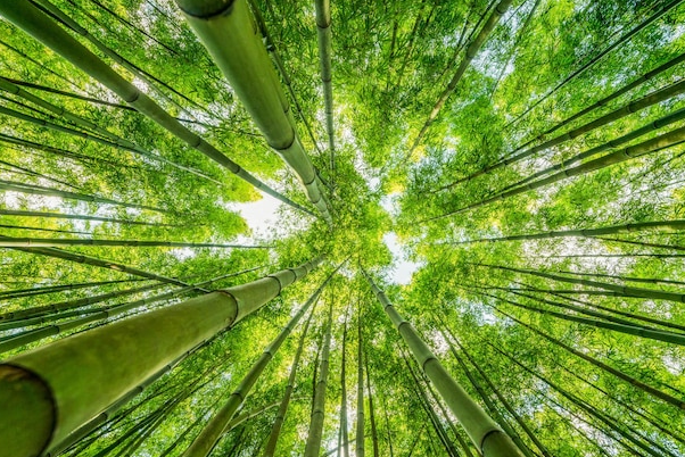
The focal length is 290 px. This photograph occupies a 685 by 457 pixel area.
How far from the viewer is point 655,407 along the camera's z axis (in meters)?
3.60

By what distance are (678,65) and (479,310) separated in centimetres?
429

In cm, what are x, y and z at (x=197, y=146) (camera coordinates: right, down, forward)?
(-113, -64, 229)

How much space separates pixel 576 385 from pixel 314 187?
4692 mm

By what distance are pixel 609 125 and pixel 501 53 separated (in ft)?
5.72

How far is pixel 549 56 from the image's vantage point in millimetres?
3767

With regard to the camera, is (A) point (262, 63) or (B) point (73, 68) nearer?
(A) point (262, 63)

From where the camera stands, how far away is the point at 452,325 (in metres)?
5.43

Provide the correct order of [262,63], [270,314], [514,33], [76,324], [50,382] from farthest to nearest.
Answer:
[270,314] > [514,33] > [76,324] > [262,63] > [50,382]

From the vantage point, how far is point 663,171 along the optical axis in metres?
3.54

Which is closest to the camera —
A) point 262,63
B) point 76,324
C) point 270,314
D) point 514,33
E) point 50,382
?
point 50,382

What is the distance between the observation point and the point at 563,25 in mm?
3561

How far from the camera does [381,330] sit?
17.2 ft

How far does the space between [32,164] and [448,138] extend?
6.88 metres

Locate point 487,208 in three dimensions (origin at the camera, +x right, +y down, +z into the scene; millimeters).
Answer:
(2530, -346, 5054)

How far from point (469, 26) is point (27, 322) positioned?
5.40 m

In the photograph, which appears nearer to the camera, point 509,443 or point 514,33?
point 509,443

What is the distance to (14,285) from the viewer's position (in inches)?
179

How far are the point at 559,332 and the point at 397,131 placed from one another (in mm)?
4198

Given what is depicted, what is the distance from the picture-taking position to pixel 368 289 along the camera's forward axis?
5.79m

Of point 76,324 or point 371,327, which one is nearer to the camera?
point 76,324

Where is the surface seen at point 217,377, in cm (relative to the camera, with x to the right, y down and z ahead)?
(-217, 260, 508)

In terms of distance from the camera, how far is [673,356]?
4036mm
